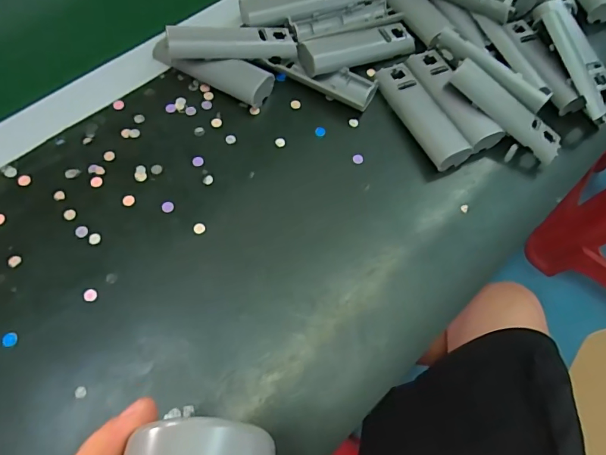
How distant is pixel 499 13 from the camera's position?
376 mm

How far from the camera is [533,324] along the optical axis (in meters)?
0.574

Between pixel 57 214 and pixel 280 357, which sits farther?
pixel 57 214

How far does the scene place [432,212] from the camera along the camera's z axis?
330 millimetres

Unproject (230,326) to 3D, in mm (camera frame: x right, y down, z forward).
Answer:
(-47, 65, 283)

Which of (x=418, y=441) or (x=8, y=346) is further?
(x=418, y=441)

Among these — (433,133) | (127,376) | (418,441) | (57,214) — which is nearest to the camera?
(127,376)

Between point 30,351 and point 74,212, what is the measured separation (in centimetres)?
9.7

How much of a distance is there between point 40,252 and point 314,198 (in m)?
0.194

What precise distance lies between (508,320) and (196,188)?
1.490 ft

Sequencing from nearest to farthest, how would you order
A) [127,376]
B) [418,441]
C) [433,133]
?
[127,376]
[433,133]
[418,441]

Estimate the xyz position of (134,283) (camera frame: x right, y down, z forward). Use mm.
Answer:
(-113, 38, 290)

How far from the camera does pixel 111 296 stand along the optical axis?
28.5cm

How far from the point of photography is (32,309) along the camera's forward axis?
0.279 meters

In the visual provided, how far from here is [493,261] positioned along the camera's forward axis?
0.323m

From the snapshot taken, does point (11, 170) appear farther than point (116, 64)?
No

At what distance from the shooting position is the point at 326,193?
1.081ft

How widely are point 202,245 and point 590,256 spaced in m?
1.094

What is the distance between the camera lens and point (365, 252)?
309 mm

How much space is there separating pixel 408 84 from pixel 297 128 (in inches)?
3.96

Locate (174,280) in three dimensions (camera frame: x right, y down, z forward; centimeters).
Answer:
(-8.7, 3.6, 29.3)

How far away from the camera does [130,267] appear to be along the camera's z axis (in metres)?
0.294

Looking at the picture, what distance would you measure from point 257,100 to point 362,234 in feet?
0.466
